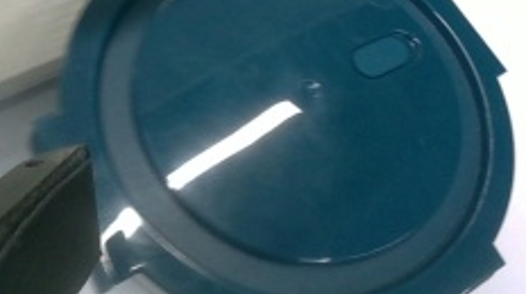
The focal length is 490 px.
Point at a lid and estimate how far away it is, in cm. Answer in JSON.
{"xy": [282, 102], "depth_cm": 15.2}
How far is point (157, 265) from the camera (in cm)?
12.5
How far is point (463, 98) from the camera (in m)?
0.174
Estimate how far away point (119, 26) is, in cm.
15.1
